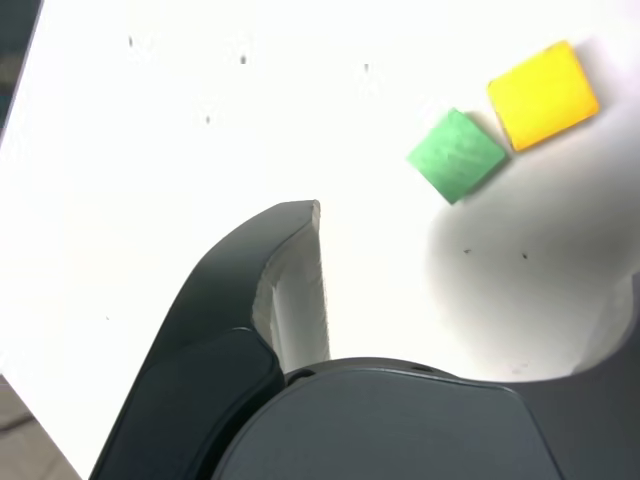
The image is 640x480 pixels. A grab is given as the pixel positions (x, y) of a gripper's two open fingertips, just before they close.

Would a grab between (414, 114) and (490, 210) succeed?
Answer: Yes

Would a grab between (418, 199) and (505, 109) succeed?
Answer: No

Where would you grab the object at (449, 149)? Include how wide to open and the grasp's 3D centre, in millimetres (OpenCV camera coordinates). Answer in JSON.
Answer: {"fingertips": [[423, 121], [494, 191]], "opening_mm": 63, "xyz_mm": [90, -54, 247]}

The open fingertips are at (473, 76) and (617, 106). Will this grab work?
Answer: Yes

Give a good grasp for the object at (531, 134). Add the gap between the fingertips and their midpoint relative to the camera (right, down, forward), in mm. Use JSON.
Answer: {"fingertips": [[470, 78], [610, 126]], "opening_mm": 80, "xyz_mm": [127, -80, 224]}

